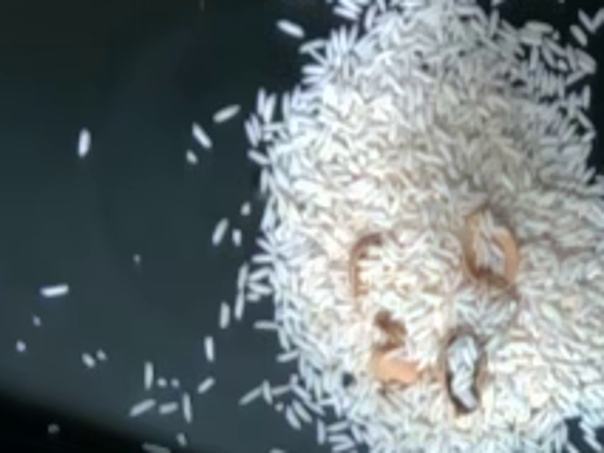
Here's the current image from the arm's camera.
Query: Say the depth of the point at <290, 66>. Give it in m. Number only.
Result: 0.247
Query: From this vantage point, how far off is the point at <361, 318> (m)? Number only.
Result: 0.238
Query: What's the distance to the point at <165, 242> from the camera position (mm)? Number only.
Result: 253
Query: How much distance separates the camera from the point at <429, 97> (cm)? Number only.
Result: 23.8
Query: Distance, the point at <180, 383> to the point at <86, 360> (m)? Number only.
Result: 0.024
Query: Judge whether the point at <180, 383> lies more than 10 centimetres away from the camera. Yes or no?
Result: yes
